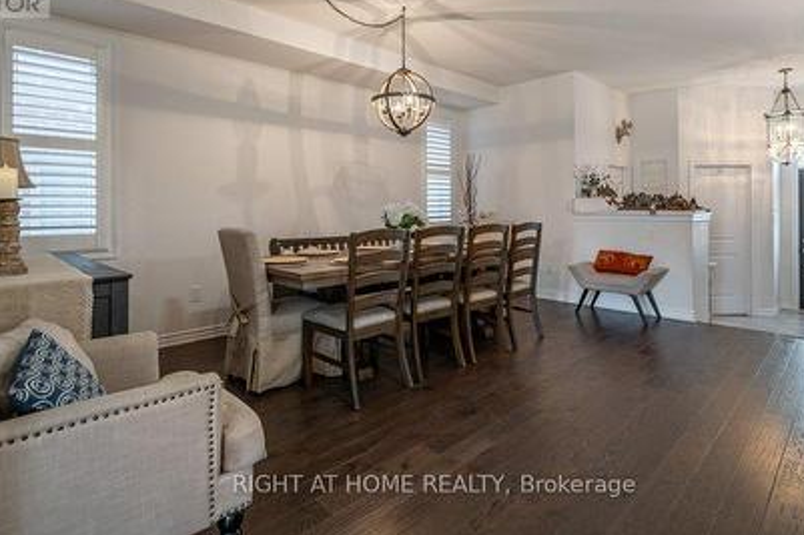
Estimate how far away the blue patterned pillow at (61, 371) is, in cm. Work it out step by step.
Edges: (6, 390), (104, 390)
True size: about 27.3 cm
Apparent size = 104 - 6 = 98 px
Focal length: about 480 px
Distance = focal length * true size / apparent size = 480 * 27.3 / 98 = 133.7 cm
